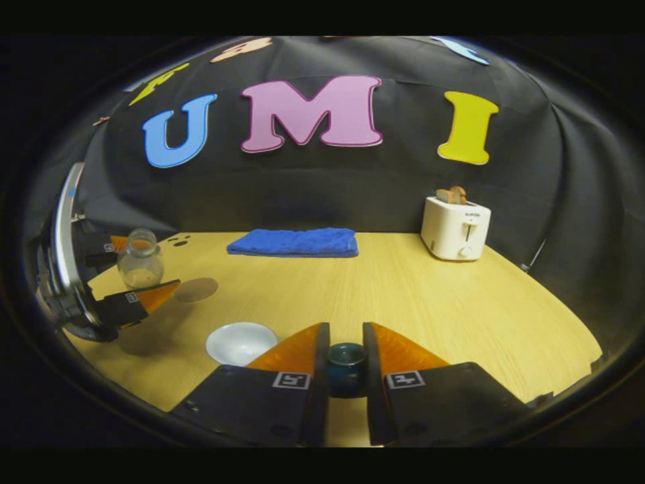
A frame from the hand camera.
Query: Find the distance between the folded blue towel and the camera. No need to be exact.
Result: 0.60 meters
Query: Where in the image can you see the pale wooden table?
Result: (424, 296)
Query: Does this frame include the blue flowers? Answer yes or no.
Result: no
Query: Does this frame include the white toaster? Answer yes or no.
Result: yes
